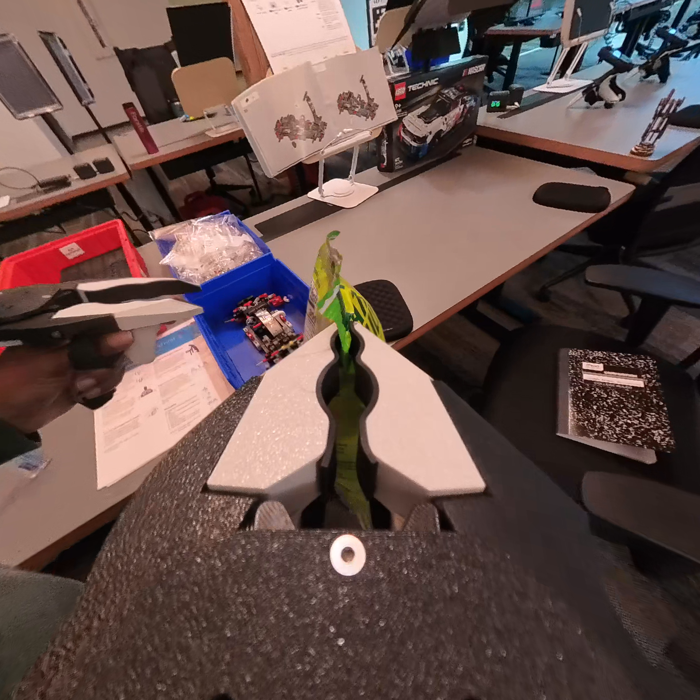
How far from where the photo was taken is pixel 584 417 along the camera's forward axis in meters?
0.662

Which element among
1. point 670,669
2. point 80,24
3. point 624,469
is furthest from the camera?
point 80,24

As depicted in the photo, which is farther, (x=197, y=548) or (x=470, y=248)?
(x=470, y=248)

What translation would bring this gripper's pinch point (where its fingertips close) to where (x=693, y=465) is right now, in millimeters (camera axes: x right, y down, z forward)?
(715, 254, 458)

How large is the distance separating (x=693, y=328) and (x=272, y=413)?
2.122 metres

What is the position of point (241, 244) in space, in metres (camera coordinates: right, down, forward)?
(-0.267, -0.260, 0.722)

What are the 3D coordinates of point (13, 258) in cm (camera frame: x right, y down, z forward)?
(-81.8, -22.2, 71.4)

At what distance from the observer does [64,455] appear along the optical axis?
473 millimetres

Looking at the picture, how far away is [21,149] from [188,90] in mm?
3236

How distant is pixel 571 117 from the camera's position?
1.091 m

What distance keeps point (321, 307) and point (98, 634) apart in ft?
0.386

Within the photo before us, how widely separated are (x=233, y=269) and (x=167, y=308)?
42.6cm

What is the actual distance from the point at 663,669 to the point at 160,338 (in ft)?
4.873

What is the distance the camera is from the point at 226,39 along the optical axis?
151.9 cm

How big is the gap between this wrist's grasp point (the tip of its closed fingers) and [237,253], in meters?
0.652

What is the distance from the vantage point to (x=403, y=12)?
189.3 centimetres

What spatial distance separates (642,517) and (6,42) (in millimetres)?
3083

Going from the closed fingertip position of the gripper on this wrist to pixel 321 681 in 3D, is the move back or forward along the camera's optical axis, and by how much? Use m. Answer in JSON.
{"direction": "back", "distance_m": 0.115}

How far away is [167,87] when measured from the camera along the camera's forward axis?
225.0cm

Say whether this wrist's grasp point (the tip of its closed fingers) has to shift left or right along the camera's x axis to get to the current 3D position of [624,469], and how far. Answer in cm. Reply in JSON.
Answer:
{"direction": "right", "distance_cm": 57.6}

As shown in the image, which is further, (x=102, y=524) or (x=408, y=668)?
(x=102, y=524)

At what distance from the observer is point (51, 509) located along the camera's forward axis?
421mm

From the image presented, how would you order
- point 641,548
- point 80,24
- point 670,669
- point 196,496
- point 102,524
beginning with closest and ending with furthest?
point 196,496 < point 102,524 < point 641,548 < point 670,669 < point 80,24

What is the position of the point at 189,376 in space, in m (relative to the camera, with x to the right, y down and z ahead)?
(-0.298, 0.050, 0.545)

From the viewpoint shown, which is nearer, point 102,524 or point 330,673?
point 330,673

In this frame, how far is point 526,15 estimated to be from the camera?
309.5 cm

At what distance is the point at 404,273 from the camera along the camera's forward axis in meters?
0.725
